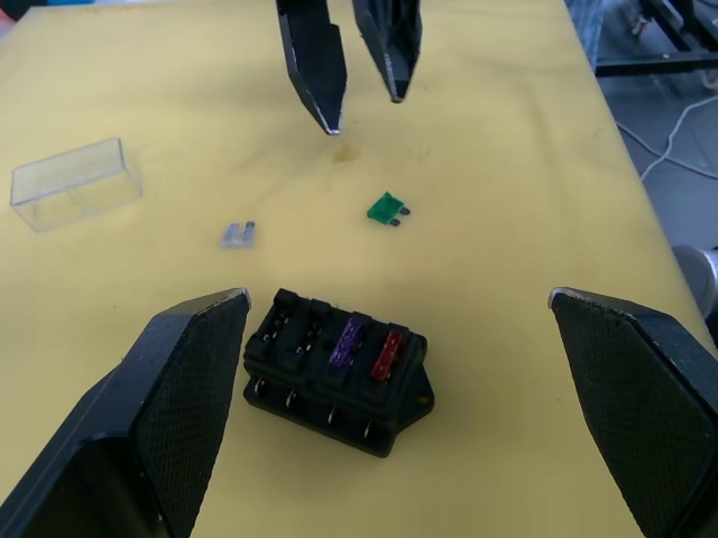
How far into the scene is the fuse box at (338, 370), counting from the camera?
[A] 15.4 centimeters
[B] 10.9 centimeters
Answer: A
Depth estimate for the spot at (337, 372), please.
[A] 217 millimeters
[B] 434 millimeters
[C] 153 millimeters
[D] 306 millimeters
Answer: C
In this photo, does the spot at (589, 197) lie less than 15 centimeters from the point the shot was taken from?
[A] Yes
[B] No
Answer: B
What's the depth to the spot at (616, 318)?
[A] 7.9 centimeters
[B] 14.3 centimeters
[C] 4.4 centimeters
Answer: A
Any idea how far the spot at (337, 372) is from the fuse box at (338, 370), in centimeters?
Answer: 0.1 centimeters
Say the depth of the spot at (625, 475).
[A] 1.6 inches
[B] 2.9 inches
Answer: B
